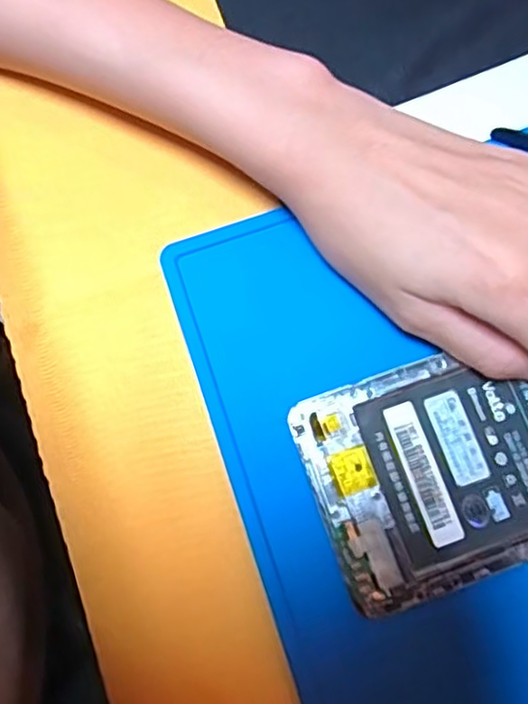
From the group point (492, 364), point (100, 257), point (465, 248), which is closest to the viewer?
point (465, 248)

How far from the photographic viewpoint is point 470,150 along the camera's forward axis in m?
0.229

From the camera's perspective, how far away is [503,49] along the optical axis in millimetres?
270

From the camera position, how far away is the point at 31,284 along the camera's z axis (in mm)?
265

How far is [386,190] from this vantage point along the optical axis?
8.58 inches

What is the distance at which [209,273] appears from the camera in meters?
0.254

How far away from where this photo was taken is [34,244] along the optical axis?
265 millimetres

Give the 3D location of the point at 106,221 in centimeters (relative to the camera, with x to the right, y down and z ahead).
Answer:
(-6.2, -5.2, 26.1)

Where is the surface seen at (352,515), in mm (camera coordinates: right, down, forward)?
(29, 52, 238)

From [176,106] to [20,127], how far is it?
8.1cm

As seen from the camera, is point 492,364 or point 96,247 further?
point 96,247

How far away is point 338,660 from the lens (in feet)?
0.790

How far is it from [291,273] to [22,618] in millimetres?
260

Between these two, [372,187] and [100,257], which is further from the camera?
[100,257]

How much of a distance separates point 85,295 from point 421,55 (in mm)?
167

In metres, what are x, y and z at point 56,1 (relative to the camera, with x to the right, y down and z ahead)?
(-0.072, -0.122, 0.219)

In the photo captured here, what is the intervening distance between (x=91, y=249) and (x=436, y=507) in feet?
0.508

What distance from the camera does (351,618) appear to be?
0.241 metres

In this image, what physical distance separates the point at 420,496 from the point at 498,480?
0.027m

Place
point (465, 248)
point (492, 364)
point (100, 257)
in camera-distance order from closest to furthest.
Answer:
1. point (465, 248)
2. point (492, 364)
3. point (100, 257)

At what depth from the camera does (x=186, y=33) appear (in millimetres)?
226

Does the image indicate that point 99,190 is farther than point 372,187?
Yes

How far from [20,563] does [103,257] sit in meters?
0.208
